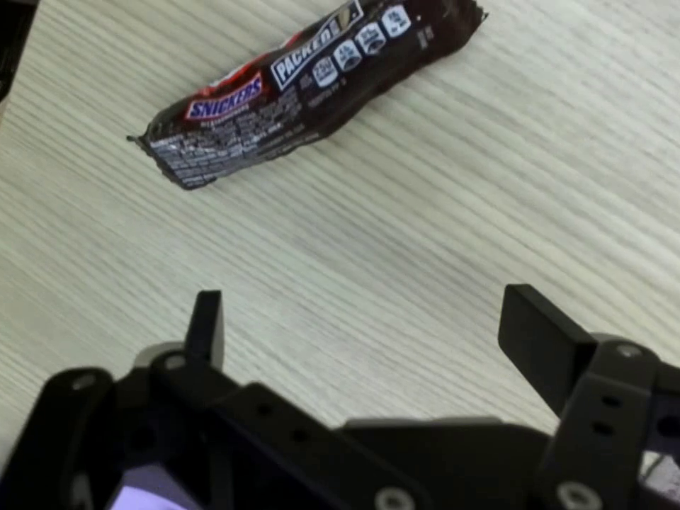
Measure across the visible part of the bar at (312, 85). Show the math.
Actual size ≈ 3.6 cm
Opposite edges: (286, 41), (338, 129)
Size in the image = √((338 - 286)² + (129 - 41)²) = 102 px
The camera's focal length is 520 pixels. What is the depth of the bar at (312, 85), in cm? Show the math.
Distance from the camera = focal length · actual size / size in the image = 520 · 3.6 / 102 = 18.4 cm
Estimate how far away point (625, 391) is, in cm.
9.2
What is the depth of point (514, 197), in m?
0.192
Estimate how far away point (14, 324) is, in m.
0.274
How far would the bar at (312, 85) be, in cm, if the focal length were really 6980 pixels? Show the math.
Distance from the camera = focal length · actual size / size in the image = 6980 · 3.6 / 102 = 246.4 cm
